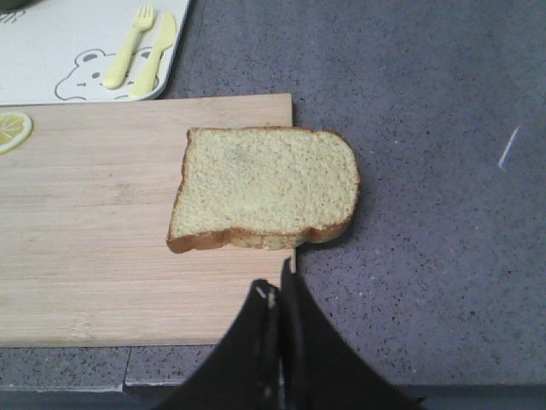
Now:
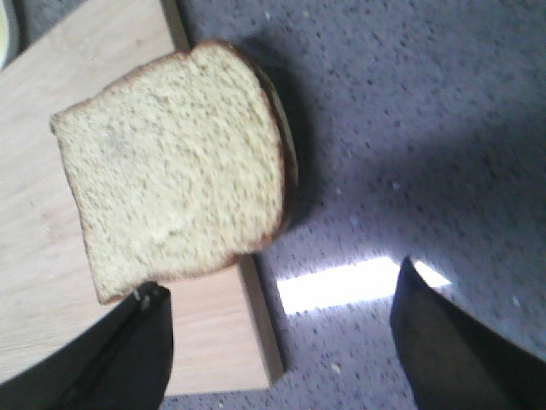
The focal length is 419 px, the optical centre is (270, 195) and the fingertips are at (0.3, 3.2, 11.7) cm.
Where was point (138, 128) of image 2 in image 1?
[263, 151]
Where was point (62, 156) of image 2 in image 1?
[187, 148]
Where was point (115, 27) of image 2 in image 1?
[253, 112]
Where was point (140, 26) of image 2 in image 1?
[272, 117]
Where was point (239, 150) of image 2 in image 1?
[332, 180]
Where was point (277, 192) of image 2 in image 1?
[351, 205]
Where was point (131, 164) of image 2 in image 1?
[247, 166]
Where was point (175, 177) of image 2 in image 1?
[280, 180]
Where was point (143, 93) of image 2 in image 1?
[275, 137]
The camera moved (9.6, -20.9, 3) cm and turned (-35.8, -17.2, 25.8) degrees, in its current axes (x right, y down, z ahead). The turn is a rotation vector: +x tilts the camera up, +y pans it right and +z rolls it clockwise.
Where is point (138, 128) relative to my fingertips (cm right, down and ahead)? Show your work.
Match in image 1: (263, 151)
Lens distortion: small
Corrected for the turn = (263, 151) rotated by (35.8, 17.2, -25.8) degrees = (309, -202)
Disparity in y = -202 - 128 = -330 px
Pixels from centre = -202 - 195 = -397 px
Depth = (focal length * move down - pixels from centre * move ahead) / disparity = (419 * (-20.9) - (-397) * 3) / (-330) = (-8757.1 - (-1191)) / (-330) = -7566.1 / (-330) = 22.9 cm
Right of the camera = (x - centre x) * depth / focal length = (138 - 270) * 22.9 / 419 = -7.2 cm
Down from the camera = (y - centre y) * depth / focal length = (128 - 195) * 22.9 / 419 = -3.7 cm
Offset = (right, down, depth) - fingertips = (-7.2, -3.7, 22.9) - (0.3, 3.2, 11.7) = (-7.5, -6.9, 11.2) cm
Would closing now pinch that exact spot? no
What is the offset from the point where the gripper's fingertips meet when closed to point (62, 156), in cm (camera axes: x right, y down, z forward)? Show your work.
Match in image 1: (187, 148)
Lens distortion: small
Corrected for the turn = (187, 148) rotated by (35.8, 17.2, -25.8) degrees = (222, -141)
Disparity in y = -141 - 156 = -297 px
Pixels from centre = -141 - 195 = -336 px
Depth = (focal length * move down - pixels from centre * move ahead) / disparity = (419 * (-20.9) - (-336) * 3) / (-297) = (-8757.1 - (-1008)) / (-297) = -7749.1 / (-297) = 26.1 cm
Right of the camera: about -12.8 cm
Down from the camera: about -2.4 cm
Offset = (right, down, depth) - fingertips = (-12.8, -2.4, 26.1) - (0.3, 3.2, 11.7) = (-13.1, -5.6, 14.4) cm
Would closing now pinch that exact spot? no
